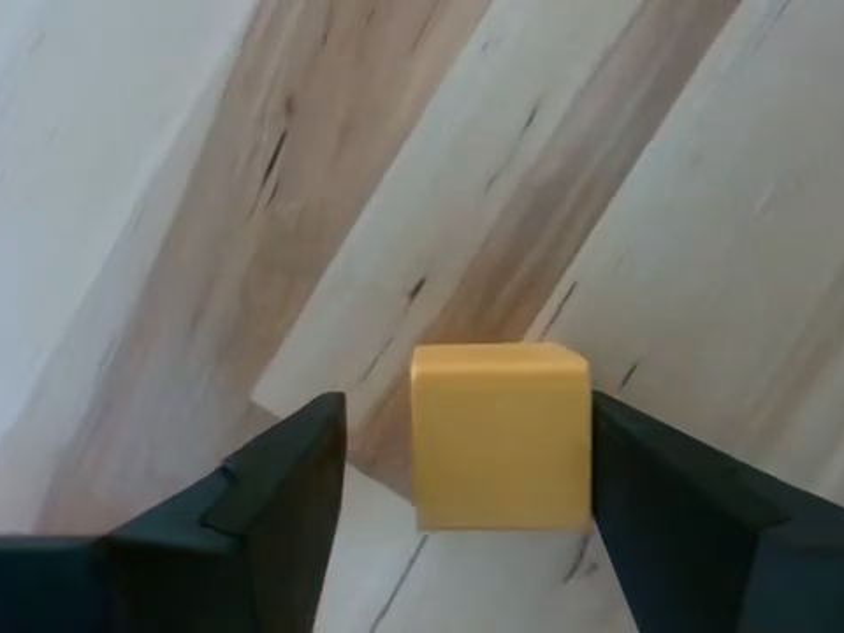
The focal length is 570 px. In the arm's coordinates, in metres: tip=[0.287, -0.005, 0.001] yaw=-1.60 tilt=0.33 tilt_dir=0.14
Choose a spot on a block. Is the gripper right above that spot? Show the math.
Block: at (500, 394)
Going straight down, the gripper lands at: (467, 421)
Error right in the picture ≈ 0.006 m
Error up in the picture ≈ 0.007 m
Picture right, in the arm's axes = (cos(yaw), sin(yaw)) = (cos(-1.60), sin(-1.60)) = (-0.029, -1.000)
Picture up, in the arm's axes = (-sin(yaw), cos(yaw)) = (1.000, -0.029)
Move = error right × picture right + error up × picture up = 0.006 × (-0.029, -1.000) + 0.007 × (1.000, -0.029) = (0.007, -0.006) m
Target = tip + move = (0.287, -0.005) + (0.007, -0.006) = (0.294, -0.011) m
Distance to move = √(0.007² + (-0.006)²) = 0.009 m
Lined up (within 0.02 m)? 0.009 < 0.02, so yes
